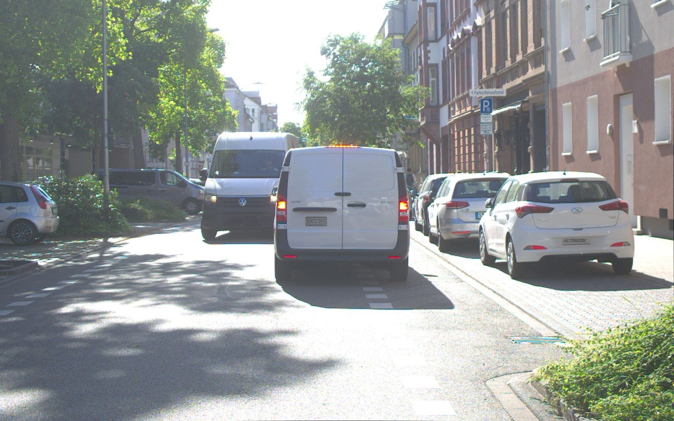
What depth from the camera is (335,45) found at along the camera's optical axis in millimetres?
55867

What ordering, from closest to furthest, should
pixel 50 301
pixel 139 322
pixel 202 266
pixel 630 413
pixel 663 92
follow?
1. pixel 630 413
2. pixel 139 322
3. pixel 50 301
4. pixel 202 266
5. pixel 663 92

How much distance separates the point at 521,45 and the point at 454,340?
32327 mm

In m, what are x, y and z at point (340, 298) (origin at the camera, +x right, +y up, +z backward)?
(0.07, -1.13, -14.82)

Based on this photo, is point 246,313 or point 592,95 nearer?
point 246,313

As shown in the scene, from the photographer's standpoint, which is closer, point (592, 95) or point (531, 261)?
point (531, 261)

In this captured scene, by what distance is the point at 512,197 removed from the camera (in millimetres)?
18480

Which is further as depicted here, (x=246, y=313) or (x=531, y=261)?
(x=531, y=261)

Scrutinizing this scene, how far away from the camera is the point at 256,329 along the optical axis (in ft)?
39.0

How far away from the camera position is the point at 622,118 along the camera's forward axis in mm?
27823

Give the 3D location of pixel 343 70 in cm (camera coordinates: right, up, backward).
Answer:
(41, 634, -5654)

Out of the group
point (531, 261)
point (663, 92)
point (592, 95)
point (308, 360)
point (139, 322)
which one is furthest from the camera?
point (592, 95)

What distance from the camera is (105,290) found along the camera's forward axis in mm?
16290

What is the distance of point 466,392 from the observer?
8604mm

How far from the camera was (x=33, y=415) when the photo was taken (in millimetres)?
7817

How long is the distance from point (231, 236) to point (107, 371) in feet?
63.4

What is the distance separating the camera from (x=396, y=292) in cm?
1564

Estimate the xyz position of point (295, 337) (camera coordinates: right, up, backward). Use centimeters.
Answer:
(-37, -123, -1131)

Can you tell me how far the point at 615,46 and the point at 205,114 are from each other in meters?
45.3

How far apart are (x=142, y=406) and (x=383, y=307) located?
607 centimetres

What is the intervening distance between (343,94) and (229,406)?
46456 millimetres

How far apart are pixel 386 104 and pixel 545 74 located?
16.3 meters

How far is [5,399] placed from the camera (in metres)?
8.42
